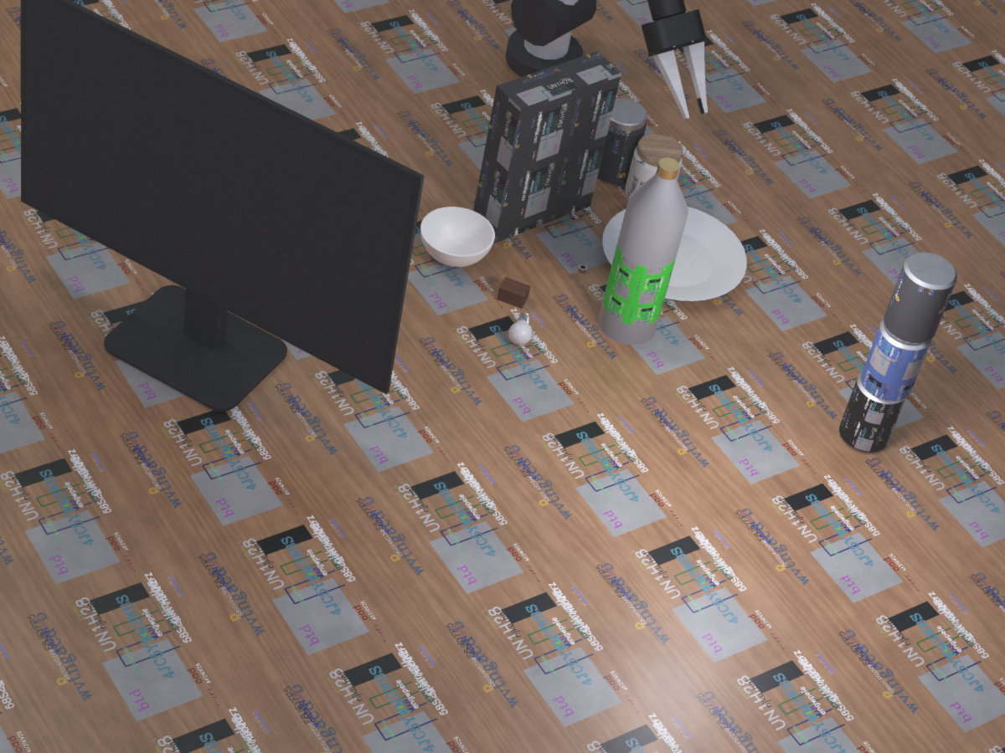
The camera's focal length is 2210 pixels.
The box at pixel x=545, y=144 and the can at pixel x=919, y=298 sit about 0.64 metres from each other.
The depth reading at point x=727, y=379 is 3.27 metres.
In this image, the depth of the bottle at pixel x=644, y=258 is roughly 3.17 metres.
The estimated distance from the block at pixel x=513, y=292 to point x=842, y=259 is 0.57 metres.
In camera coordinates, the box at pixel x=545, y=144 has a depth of 3.32 metres.
